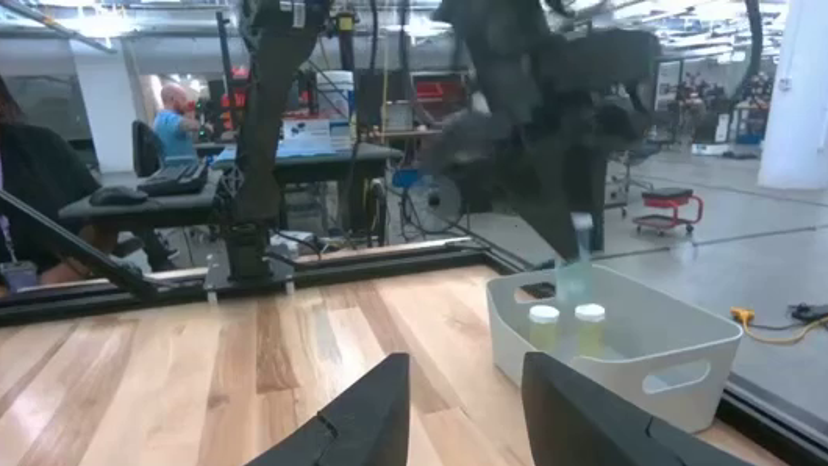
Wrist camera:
**Question:** After a 0.28 m push forward along its pointing axis, is the end effector still shy of the basket @ (652, 358)? Format: JSON
**Answer:** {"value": false}

**Question:** can u tell if the basket @ (652, 358) is left or right of gripper
Format: JSON
**Answer:** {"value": "right"}

